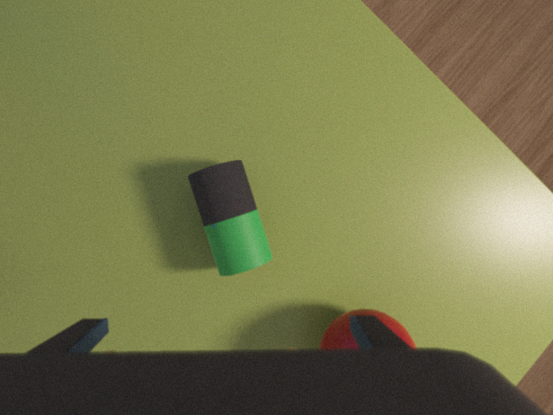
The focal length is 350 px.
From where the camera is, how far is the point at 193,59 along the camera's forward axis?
0.223 metres

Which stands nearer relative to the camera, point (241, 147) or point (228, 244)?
point (228, 244)

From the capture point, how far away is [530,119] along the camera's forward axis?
1288 mm

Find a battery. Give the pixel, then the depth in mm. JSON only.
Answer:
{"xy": [230, 217], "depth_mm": 193}

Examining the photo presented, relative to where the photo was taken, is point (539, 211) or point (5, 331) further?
point (539, 211)

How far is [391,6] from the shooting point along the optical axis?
122.7 cm

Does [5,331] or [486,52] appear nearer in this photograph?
[5,331]

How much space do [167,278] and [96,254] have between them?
0.045 metres

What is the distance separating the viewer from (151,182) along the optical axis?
0.723 ft

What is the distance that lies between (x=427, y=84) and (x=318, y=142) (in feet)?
0.280

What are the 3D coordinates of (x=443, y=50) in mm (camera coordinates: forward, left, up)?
(1249, -587, 551)

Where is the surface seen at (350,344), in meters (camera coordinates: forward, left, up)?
(0.188, -0.039, -0.073)

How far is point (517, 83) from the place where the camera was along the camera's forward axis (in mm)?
1282

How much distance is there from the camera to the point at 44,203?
21.3 centimetres

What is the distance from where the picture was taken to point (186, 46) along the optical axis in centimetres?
22.2

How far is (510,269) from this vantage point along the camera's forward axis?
0.248 m

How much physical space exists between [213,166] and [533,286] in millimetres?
236

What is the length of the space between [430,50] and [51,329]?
1.379m
